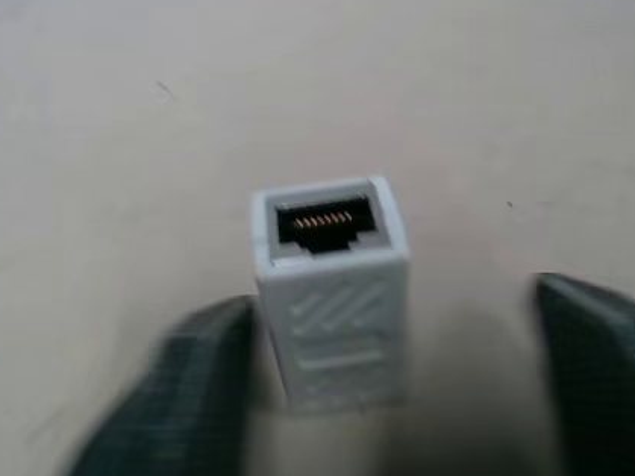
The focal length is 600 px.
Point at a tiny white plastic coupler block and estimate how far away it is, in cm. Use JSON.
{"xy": [329, 294], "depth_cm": 8.6}
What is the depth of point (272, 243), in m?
0.087
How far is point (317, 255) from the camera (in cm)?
8.7
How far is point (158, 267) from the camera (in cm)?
11.7
